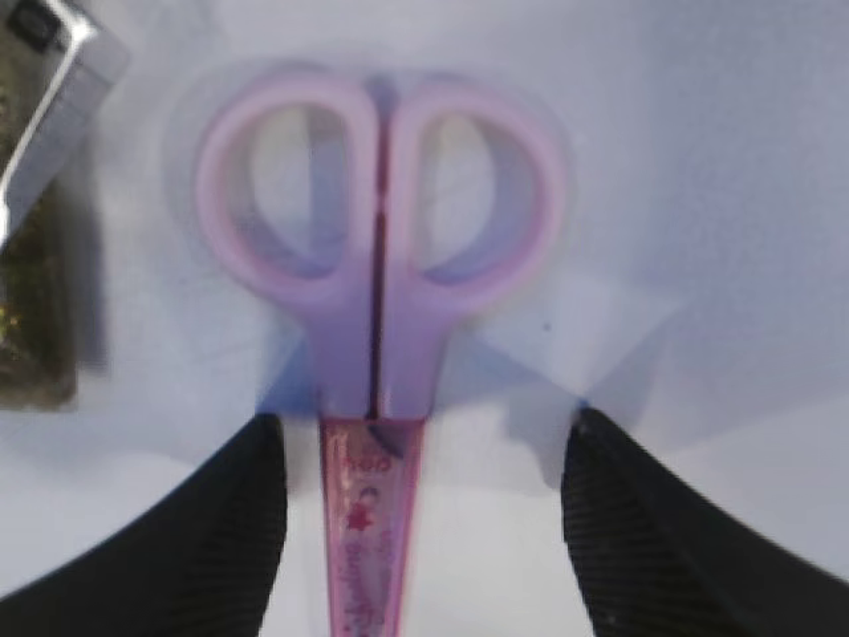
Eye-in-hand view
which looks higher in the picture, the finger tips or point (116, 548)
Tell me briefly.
In the picture, the finger tips appear higher than point (116, 548).

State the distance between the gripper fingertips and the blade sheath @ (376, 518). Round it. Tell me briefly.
The blade sheath @ (376, 518) sits 2 centimeters from the gripper's fingertips.

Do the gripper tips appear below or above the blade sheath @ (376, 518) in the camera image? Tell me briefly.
In the camera image, the gripper tips are above the blade sheath @ (376, 518).

